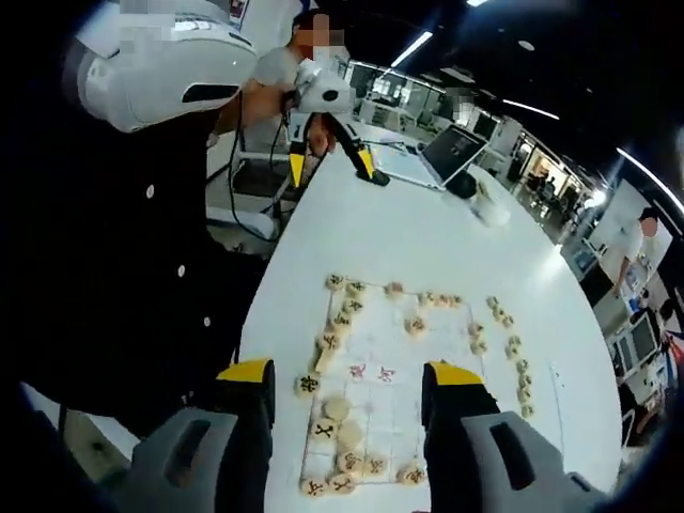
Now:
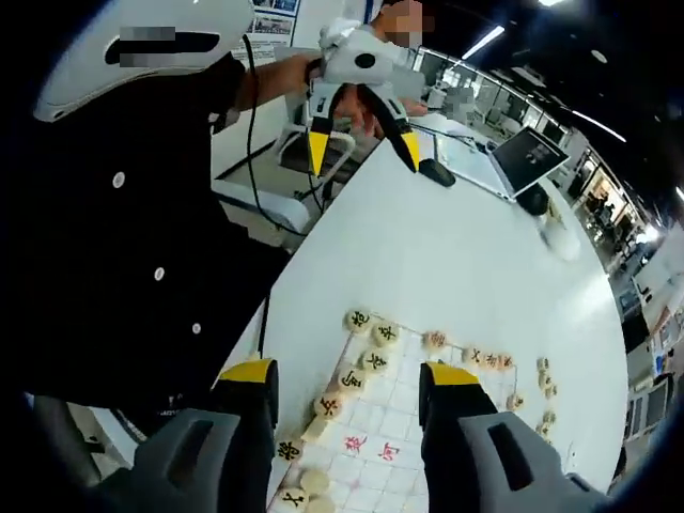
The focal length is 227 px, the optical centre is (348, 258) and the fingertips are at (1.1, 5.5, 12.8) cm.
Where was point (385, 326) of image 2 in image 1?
[355, 282]
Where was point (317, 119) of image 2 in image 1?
[295, 143]
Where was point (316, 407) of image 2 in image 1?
[321, 343]
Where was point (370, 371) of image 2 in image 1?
[353, 313]
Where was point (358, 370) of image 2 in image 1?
[344, 313]
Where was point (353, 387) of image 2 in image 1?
[343, 325]
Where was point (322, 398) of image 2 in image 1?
[323, 335]
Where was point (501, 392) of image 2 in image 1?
[460, 322]
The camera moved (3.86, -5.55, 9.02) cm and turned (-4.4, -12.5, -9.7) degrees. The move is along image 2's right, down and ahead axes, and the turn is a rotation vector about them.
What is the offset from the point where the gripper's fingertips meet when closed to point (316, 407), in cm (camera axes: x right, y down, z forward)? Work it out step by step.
Same point in image 1: (321, 343)
Lens distortion: too large to triangulate
Depth ≈ 16.8 cm
Right of the camera ≈ -2.8 cm
Down from the camera ≈ 13.2 cm
Offset = (right, down, depth) - fingertips = (-2.8, 13.2, 16.8) - (1.1, 5.5, 12.8) = (-3.9, 7.7, 4.0) cm
If I closed now, would that point be between the fingertips? no
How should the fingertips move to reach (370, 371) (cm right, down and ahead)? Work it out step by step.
Same point in image 1: (353, 313)
Lens distortion: too large to triangulate
Depth ≈ 19.9 cm
Right of the camera ≈ 2.1 cm
Down from the camera ≈ 10.9 cm
Offset = (right, down, depth) - fingertips = (2.1, 10.9, 19.9) - (1.1, 5.5, 12.8) = (1.0, 5.4, 7.1) cm
If I closed now, would that point be between the fingertips? no
